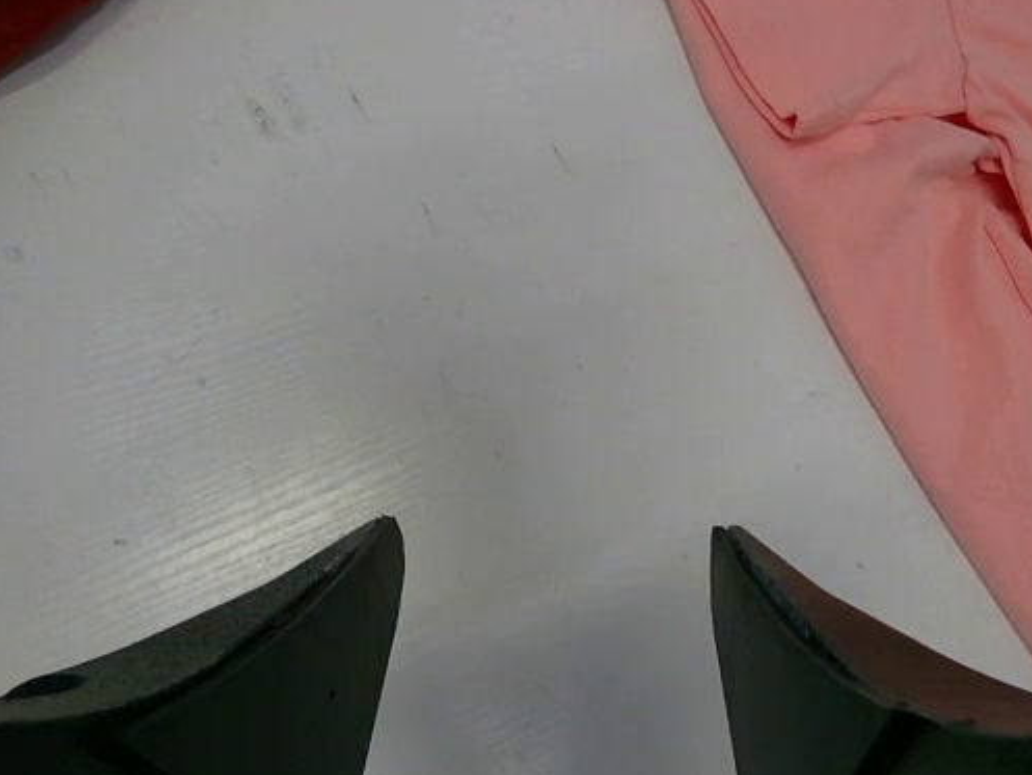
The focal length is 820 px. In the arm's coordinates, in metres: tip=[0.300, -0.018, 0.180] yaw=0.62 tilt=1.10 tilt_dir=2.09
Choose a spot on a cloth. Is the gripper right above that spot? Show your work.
Cloth: pixel (941, 146)
Where the gripper would land: (483, 578)
Error right in the image ≈ 0.202 m
Error up in the image ≈ 0.201 m
Image right, in the arm's axes = (cos(yaw), sin(yaw)) = (cos(0.62), sin(0.62)) = (0.814, 0.581)
Image up, in the arm's axes = (-sin(yaw), cos(yaw)) = (-0.581, 0.814)
Move = error right · image right + error up · image up = 0.202 · (0.814, 0.581) + 0.201 · (-0.581, 0.814) = (0.048, 0.281) m
New position = tip + move = (0.300, -0.018) + (0.048, 0.281) = (0.348, 0.263) m
Distance to move = √(0.048² + 0.281²) = 0.285 m
Lined up (within 0.02 m)? 0.285 ≥ 0.02, so no
